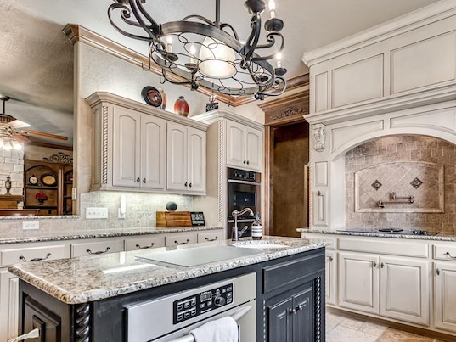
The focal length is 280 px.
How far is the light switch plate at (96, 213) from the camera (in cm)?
324.2
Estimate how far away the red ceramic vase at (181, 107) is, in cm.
398.8
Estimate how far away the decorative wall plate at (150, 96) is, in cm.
371.9
